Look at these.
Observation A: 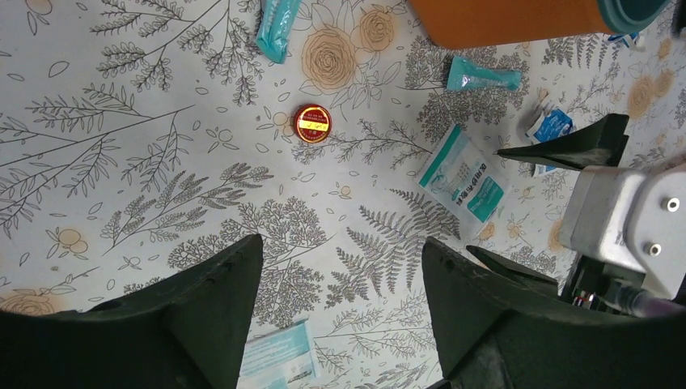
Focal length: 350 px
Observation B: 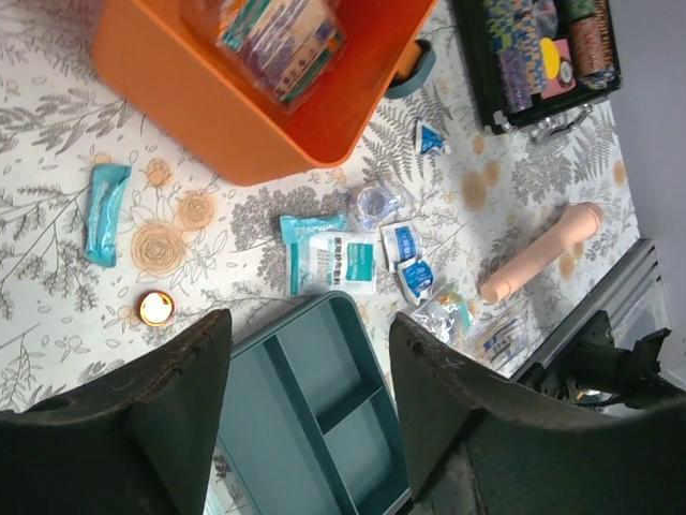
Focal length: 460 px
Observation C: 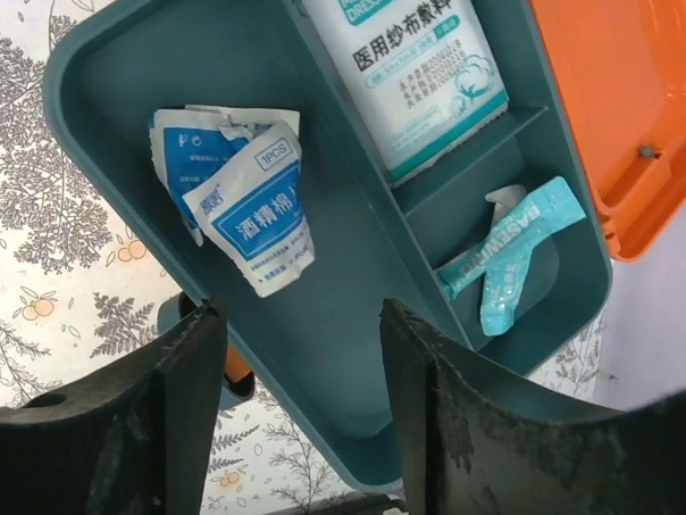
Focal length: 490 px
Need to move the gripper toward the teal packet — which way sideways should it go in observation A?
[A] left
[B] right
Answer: B
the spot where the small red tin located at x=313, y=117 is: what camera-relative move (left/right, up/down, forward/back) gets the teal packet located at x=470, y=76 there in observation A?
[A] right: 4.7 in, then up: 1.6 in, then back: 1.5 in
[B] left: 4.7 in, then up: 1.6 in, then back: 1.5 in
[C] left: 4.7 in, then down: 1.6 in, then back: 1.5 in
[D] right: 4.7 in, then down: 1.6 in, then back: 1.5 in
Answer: C
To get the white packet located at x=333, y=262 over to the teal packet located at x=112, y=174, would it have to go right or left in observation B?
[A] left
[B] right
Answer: A
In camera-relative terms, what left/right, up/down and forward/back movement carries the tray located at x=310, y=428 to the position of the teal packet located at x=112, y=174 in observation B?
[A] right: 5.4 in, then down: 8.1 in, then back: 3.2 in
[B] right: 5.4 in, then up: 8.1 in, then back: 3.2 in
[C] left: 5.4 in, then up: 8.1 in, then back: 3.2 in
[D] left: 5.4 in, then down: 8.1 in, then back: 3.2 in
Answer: C
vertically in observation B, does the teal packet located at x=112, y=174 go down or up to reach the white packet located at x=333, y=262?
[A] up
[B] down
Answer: B
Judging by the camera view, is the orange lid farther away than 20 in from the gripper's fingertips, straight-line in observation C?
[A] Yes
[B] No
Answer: B
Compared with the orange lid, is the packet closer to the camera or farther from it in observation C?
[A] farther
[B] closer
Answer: B
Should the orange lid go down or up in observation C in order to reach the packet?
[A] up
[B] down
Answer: B
